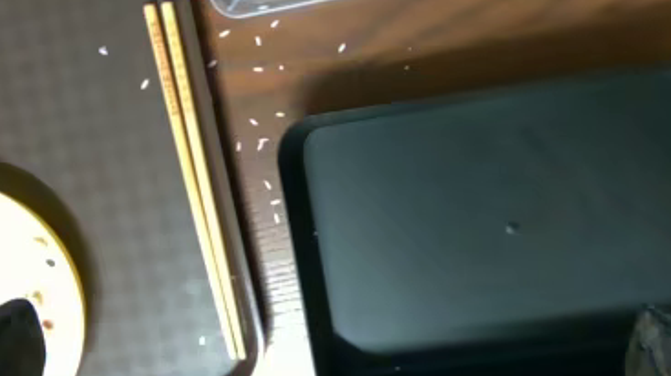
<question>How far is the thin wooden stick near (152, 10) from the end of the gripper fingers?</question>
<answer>~0.328 metres</answer>
